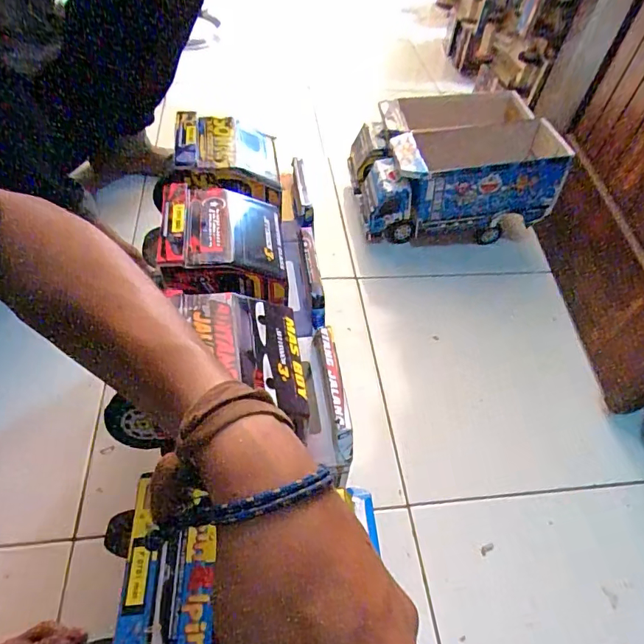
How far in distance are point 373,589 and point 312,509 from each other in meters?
0.04

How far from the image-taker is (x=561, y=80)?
95.9cm

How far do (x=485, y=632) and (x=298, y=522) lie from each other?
473 mm

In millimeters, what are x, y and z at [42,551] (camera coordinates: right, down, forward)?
(-316, 259, 518)

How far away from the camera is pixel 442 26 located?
1.73m

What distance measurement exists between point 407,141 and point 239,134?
1.382 ft

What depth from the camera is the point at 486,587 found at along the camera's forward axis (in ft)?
1.74

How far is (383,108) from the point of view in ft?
2.94

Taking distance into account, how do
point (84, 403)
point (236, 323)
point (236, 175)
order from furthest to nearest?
1. point (84, 403)
2. point (236, 175)
3. point (236, 323)

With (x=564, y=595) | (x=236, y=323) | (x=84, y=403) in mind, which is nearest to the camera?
(x=236, y=323)

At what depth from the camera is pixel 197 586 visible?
222 mm

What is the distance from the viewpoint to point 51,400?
618 millimetres

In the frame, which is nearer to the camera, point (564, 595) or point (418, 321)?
point (564, 595)

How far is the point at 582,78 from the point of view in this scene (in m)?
0.94

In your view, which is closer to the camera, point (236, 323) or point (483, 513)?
point (236, 323)

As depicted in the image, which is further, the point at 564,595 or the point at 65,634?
the point at 564,595

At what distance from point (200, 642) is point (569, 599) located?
0.50 m

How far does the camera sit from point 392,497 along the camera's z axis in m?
0.58

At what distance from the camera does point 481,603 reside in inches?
20.43

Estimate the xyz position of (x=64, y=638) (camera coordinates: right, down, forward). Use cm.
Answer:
(-25.3, 31.1, 45.2)

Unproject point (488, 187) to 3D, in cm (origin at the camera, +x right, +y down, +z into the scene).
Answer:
(27.9, -22.6, 77.1)

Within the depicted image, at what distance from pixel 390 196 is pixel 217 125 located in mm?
395

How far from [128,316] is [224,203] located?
20.6 centimetres
